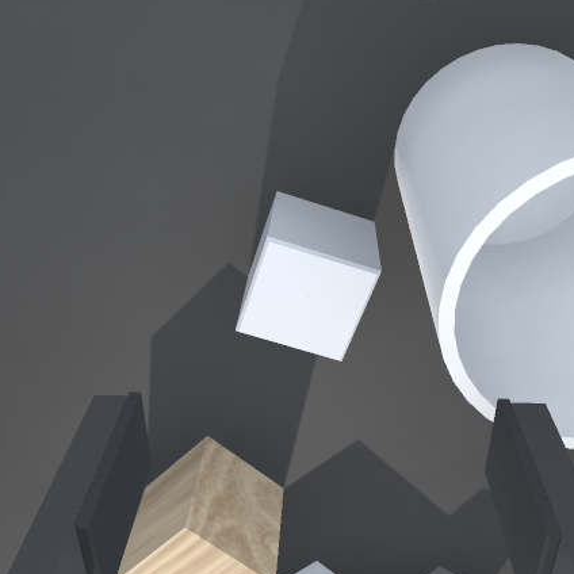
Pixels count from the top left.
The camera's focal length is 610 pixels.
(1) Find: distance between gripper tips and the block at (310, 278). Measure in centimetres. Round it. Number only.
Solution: 6
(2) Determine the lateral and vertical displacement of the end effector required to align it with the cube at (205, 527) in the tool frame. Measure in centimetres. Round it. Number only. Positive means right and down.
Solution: [-4, +10]
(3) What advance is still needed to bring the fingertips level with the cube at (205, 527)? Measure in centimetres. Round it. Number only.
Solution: 6
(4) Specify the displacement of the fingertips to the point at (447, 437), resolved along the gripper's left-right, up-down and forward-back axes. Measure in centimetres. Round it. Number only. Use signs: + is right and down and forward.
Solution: [+5, +10, +9]
